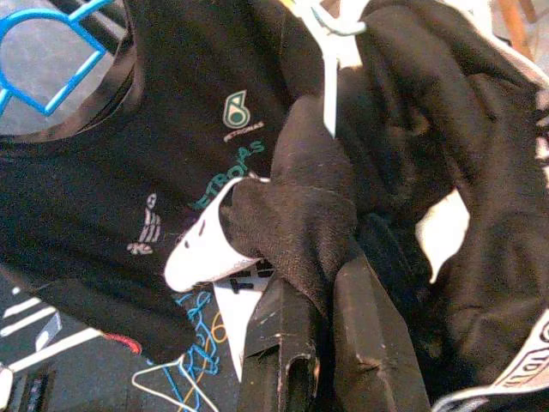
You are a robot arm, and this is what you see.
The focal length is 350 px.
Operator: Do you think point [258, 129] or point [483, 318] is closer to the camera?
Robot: Point [483, 318]
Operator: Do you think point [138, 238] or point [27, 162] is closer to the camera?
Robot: Point [27, 162]
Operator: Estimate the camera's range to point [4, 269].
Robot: 31.0 centimeters
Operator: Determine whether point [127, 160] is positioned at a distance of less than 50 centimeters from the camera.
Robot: Yes
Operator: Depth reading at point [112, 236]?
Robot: 35.6 centimeters
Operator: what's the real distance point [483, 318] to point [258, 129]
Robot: 27.1 centimeters
